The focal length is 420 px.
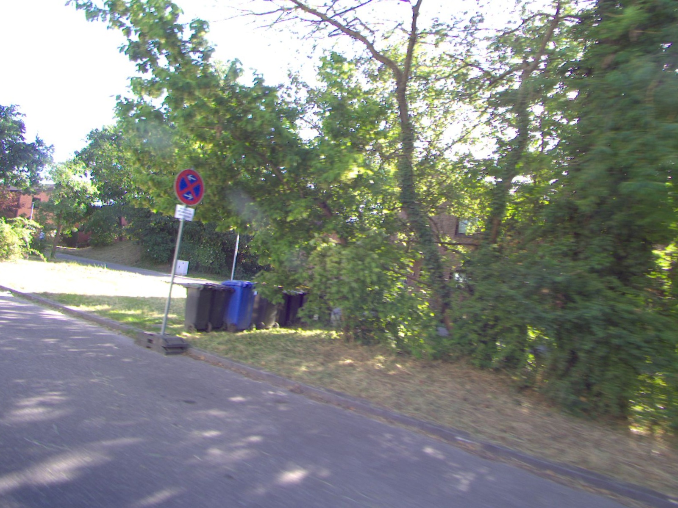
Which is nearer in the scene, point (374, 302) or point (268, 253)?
point (374, 302)

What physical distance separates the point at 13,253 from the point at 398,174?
17.7 m

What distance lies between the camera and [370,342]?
26.7 feet

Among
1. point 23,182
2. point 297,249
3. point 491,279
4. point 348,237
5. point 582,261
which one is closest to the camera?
point 582,261

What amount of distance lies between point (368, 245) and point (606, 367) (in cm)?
386

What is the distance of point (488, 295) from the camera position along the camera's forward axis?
597cm

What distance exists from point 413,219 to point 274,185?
2839 millimetres

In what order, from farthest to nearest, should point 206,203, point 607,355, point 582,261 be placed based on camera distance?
point 206,203, point 582,261, point 607,355

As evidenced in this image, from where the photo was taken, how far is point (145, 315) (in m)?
9.39

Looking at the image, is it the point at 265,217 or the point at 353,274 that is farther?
the point at 265,217

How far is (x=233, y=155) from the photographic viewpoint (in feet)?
22.7

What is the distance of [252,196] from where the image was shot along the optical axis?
891 centimetres

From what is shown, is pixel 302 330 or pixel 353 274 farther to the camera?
pixel 302 330

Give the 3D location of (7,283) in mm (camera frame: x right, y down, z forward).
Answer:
(-8955, 778, 11374)

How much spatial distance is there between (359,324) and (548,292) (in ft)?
11.8

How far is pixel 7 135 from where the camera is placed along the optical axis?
27.1 metres

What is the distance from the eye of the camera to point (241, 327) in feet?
28.7

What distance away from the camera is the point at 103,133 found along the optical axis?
36964mm

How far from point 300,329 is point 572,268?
680cm

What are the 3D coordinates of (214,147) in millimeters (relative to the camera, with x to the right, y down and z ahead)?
(-2177, -1794, 7395)

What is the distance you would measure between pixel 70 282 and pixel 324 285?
10701 millimetres

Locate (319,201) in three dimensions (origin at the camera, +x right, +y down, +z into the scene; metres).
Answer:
(-0.39, -1.02, 8.52)

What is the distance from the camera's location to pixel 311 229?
8.74 metres
